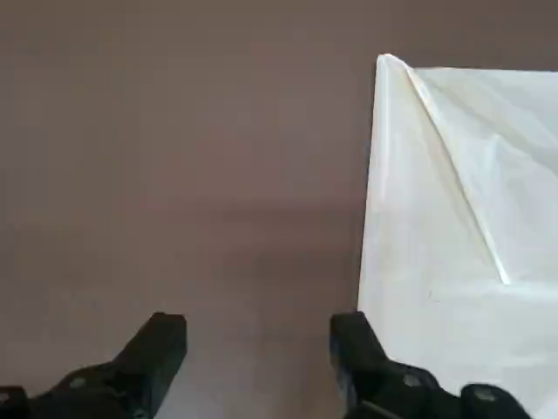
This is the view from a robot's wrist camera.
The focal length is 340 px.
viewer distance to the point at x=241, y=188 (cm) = 58
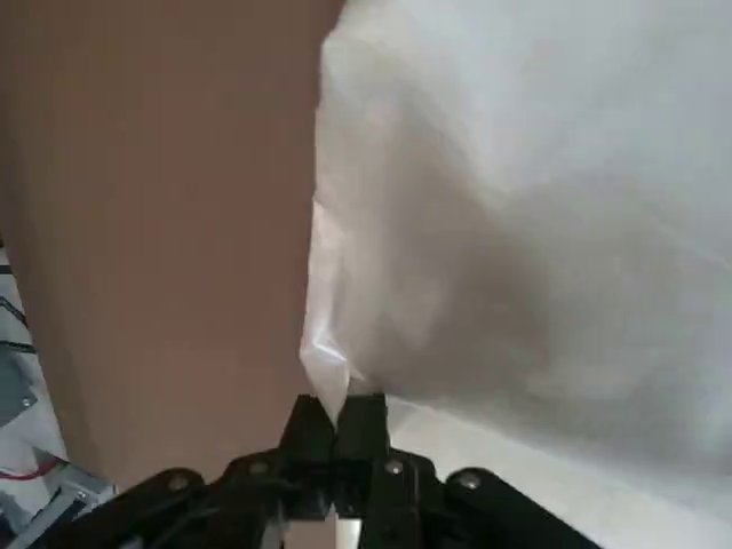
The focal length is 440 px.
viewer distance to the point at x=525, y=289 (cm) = 14
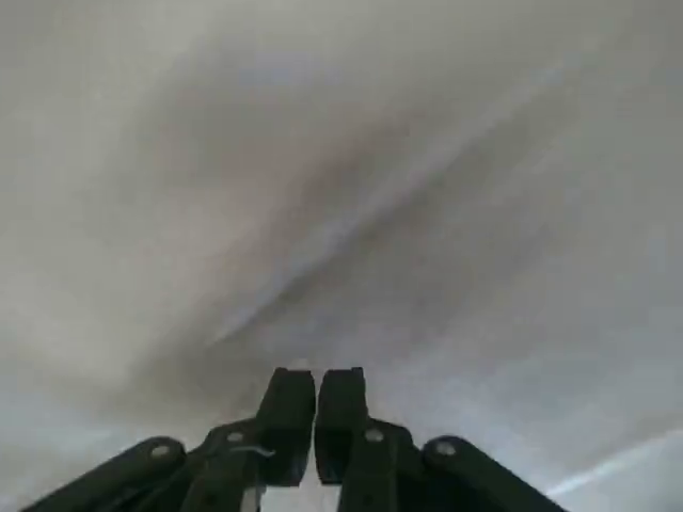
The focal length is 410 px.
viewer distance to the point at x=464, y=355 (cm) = 18
